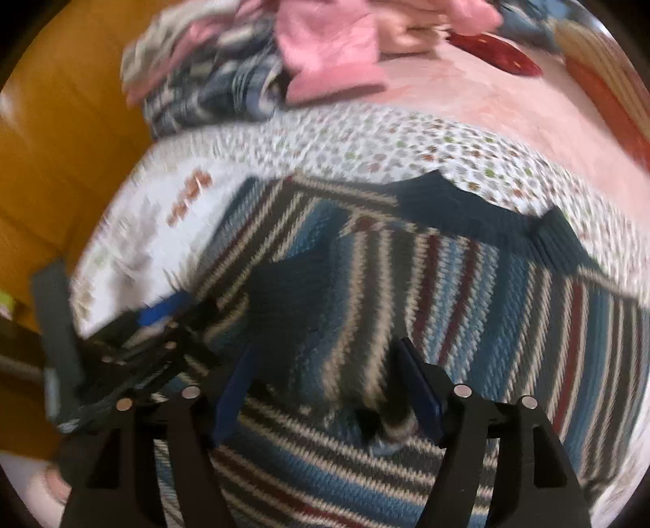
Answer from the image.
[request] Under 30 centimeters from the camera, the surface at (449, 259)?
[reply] Yes
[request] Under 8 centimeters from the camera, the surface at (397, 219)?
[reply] No
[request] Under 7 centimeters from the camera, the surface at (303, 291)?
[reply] No
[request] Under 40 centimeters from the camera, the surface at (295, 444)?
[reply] Yes
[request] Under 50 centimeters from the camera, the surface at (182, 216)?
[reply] Yes
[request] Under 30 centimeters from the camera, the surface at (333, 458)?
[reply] Yes
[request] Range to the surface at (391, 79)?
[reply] It's about 30.9 centimeters away.
